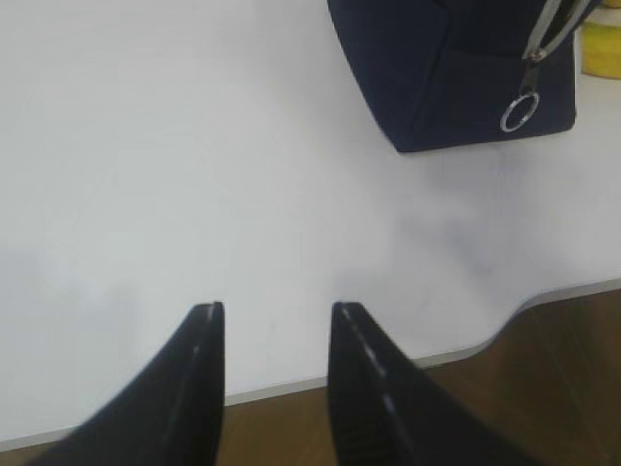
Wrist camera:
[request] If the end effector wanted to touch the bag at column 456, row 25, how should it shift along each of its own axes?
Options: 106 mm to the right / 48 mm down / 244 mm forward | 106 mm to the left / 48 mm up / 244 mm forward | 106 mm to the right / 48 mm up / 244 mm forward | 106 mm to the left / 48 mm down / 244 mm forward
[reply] 106 mm to the right / 48 mm up / 244 mm forward
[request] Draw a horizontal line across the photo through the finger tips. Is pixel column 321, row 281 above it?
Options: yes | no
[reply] yes
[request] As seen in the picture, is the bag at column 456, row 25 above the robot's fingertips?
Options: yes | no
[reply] yes
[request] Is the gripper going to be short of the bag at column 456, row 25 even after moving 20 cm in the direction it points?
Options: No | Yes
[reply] Yes
